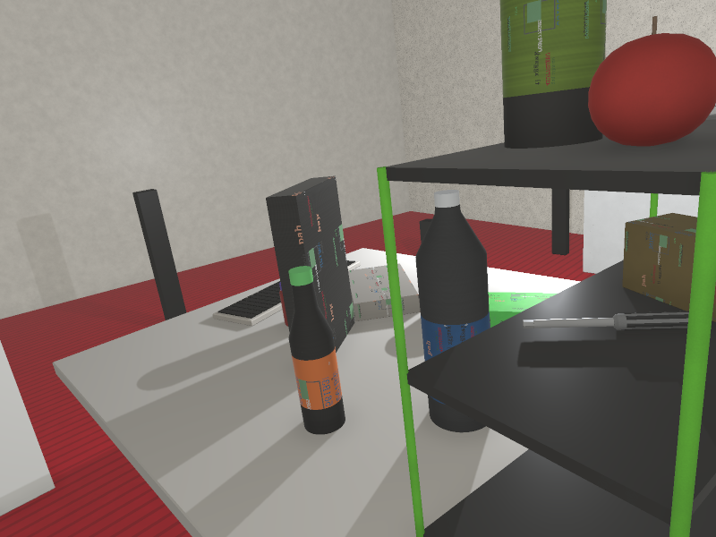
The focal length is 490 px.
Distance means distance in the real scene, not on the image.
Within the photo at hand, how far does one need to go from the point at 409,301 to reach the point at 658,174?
81.3cm

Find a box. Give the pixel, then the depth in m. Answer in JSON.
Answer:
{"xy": [315, 246], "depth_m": 0.820}

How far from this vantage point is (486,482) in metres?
0.539

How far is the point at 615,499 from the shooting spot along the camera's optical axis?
0.496m

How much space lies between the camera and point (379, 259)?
1452 millimetres

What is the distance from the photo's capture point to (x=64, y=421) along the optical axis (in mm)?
2030

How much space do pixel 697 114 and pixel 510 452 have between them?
1.461 feet

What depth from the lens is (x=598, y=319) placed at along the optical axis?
460mm

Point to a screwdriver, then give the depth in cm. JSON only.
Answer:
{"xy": [620, 321], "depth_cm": 45.2}

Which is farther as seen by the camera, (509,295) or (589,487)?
(509,295)

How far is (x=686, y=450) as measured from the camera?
0.795 feet

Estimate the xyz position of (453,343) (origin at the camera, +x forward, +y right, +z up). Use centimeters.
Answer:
(60.4, 11.8, -9.3)

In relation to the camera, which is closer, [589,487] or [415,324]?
[589,487]

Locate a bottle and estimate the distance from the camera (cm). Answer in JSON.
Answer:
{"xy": [314, 358], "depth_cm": 64.0}

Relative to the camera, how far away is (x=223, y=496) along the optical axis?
583mm

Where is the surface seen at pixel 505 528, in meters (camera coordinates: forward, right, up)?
(0.479, 0.145, -0.255)

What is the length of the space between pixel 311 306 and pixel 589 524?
15.10 inches

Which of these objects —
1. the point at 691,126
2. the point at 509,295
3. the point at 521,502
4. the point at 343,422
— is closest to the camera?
the point at 691,126

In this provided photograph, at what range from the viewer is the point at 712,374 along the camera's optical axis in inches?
14.75

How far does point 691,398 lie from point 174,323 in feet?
3.584
